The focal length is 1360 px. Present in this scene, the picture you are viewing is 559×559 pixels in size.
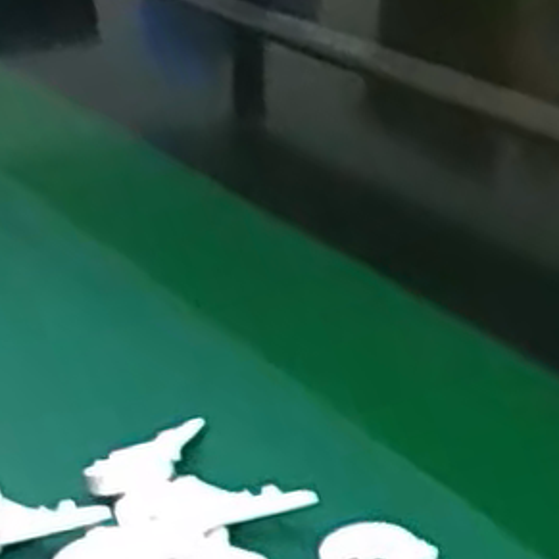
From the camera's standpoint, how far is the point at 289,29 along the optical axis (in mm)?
1363

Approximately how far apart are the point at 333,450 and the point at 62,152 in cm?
61.7

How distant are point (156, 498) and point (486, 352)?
59.0 centimetres

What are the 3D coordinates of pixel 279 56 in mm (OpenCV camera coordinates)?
(-2, -308, 1941)

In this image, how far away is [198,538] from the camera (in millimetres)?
618

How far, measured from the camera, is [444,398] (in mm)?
1159

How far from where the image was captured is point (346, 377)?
46.76 inches

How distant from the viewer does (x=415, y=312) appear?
3.941 ft

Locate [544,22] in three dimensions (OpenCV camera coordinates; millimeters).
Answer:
(307, -298, 1677)

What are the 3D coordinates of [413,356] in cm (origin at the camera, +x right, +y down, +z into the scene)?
(11.4, 6.6, 117.1)

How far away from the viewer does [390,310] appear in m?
1.199

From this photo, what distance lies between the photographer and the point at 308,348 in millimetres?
1197

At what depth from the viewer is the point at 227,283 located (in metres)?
1.222

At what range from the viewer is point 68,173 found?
4.346 ft

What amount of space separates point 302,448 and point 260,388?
2.26 inches
